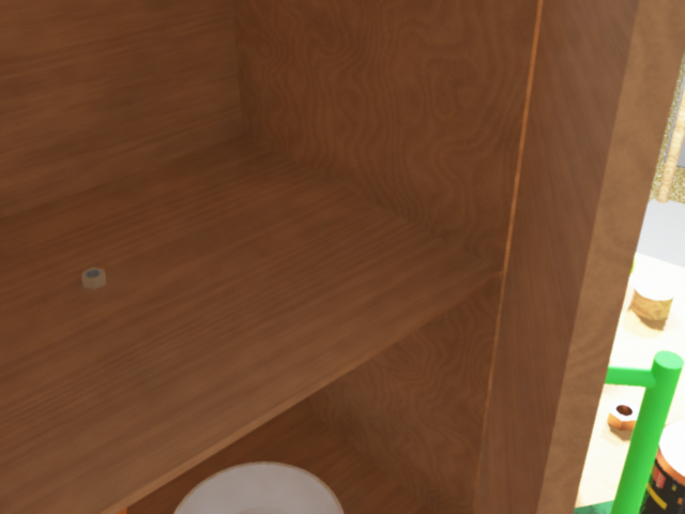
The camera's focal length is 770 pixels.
<question>Note to self: check how much farther the cylinder at (652, 299) is from the camera than the nut at (620, 419). Report lengths in cm.</question>
<answer>13.4 centimetres</answer>
<question>Note to self: check how much farther the surface at (299, 501) is from the camera than the surface at (386, 20). Report lengths in cm.</question>
<answer>17.0 centimetres</answer>
<question>Note to self: check how much farther the surface at (408, 470) is from the camera than the surface at (606, 349). Report lengths in cm.</question>
<answer>39.9 centimetres</answer>
<question>Camera-to-surface at (412, 446) range? Report lengths in cm.</question>
<answer>63.9 centimetres</answer>
<question>Please give distance of the cylinder at (652, 299) from the surface at (408, 503). Report lengths in cm.</question>
<answer>39.1 centimetres</answer>
<question>Between the nut at (620, 419) and the surface at (606, 349), how far is it? Report lengths in cm.</question>
<answer>51.6 centimetres</answer>
<question>How far away does the surface at (364, 449) sit from the point where this was shot? Report lengths in cm.</question>
<answer>70.2 centimetres</answer>
